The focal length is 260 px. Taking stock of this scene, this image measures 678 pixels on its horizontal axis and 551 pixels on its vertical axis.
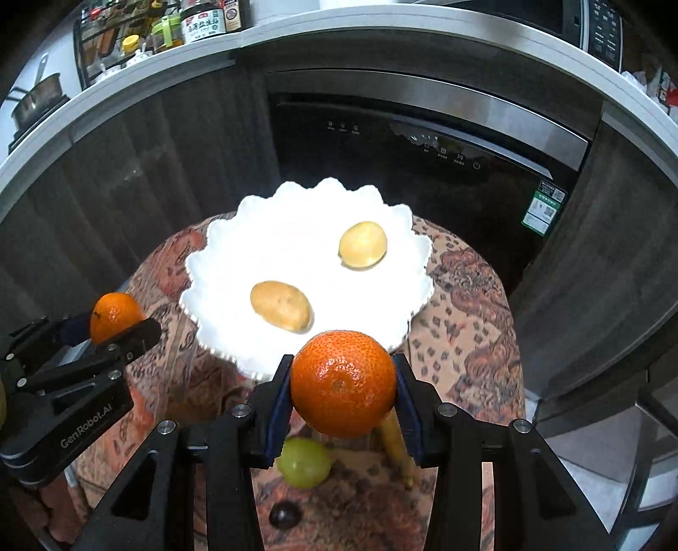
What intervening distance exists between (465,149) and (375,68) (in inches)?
7.35

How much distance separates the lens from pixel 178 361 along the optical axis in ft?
0.883

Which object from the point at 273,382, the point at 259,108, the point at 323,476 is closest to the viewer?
the point at 273,382

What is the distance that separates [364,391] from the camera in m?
0.088

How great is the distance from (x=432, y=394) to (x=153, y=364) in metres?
0.334

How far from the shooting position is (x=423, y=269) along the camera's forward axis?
0.265m

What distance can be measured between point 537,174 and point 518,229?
10.2 centimetres

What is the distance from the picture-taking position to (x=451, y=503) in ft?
0.131

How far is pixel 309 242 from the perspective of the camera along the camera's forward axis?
36.0cm

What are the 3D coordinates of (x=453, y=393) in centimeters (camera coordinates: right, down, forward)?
(11.6, 10.6, 24.0)

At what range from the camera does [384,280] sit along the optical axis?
31.5cm

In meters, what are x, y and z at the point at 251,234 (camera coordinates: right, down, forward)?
(-0.127, -0.080, 0.344)

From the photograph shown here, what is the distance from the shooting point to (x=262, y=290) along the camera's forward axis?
27.8cm

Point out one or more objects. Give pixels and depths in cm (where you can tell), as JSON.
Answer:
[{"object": "dark small fruit", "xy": [284, 514]}, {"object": "green apple", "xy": [304, 462], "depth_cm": 17.7}]

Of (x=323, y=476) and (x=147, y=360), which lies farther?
(x=147, y=360)

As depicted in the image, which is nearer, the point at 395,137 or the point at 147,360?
the point at 147,360

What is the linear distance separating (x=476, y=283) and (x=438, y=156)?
20.3cm

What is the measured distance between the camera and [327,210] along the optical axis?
14.20 inches
